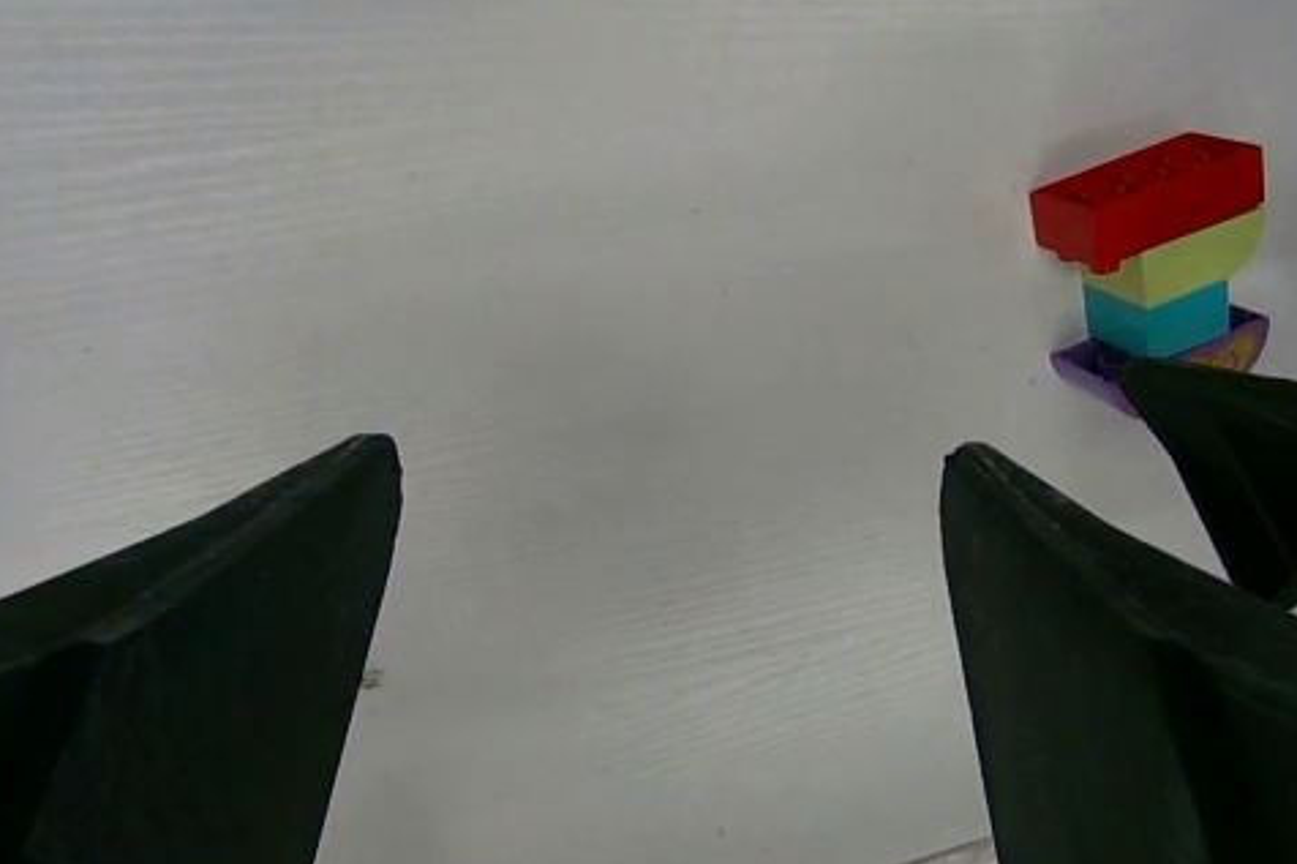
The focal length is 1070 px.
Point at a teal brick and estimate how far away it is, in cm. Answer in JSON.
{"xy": [1143, 331], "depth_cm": 33.2}
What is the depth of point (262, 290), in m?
0.275
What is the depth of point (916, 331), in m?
0.341
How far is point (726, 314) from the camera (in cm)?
31.8
